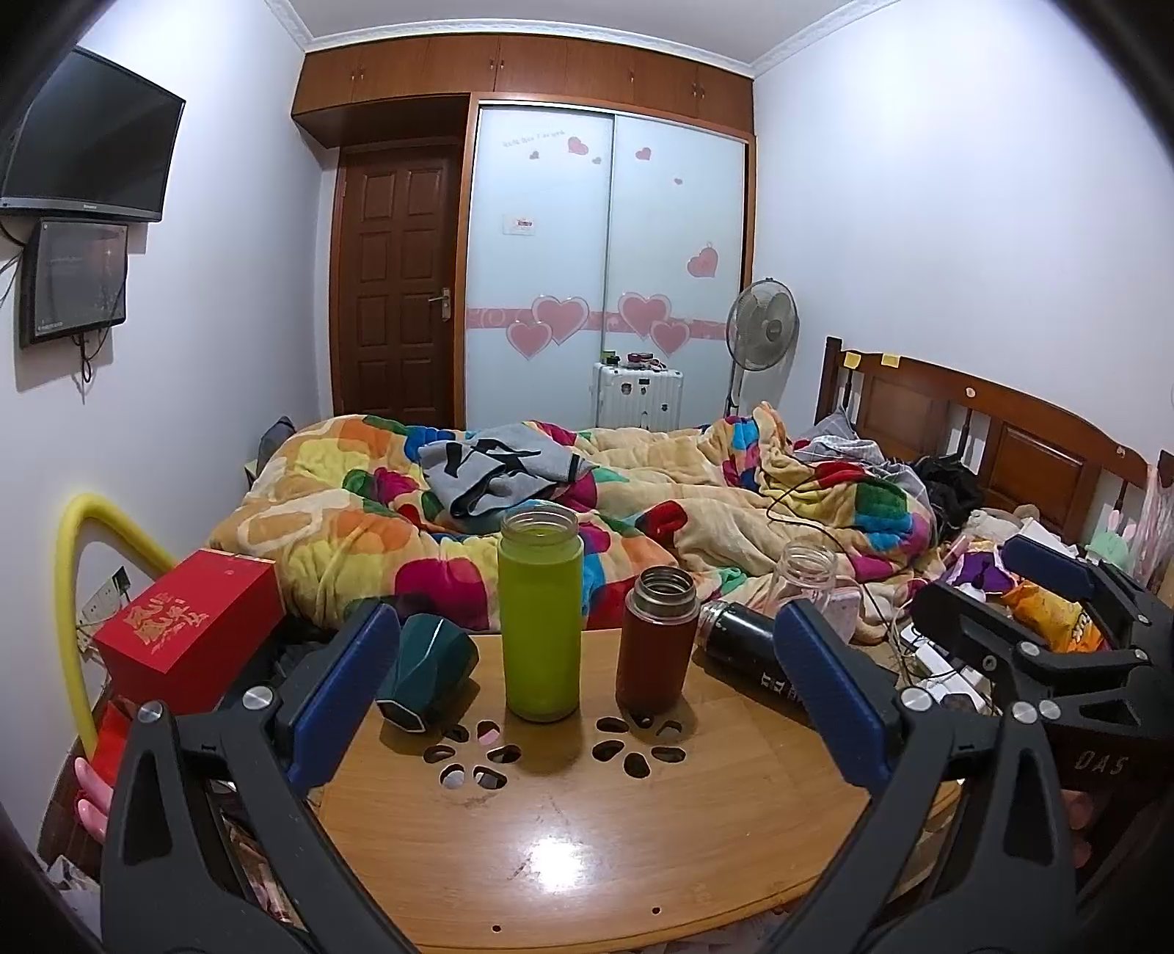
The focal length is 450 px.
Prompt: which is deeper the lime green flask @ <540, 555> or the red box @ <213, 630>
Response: The farther one is the red box.

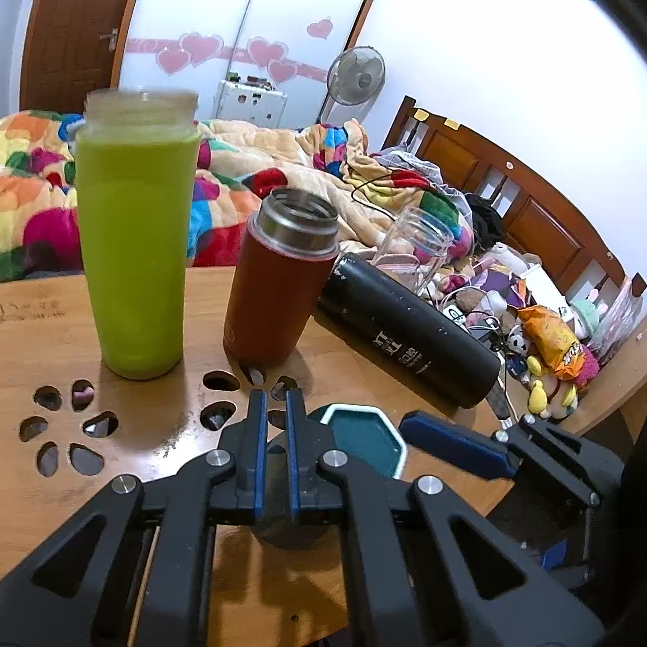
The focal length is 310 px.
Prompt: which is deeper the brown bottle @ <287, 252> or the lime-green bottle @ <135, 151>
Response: The farther one is the brown bottle.

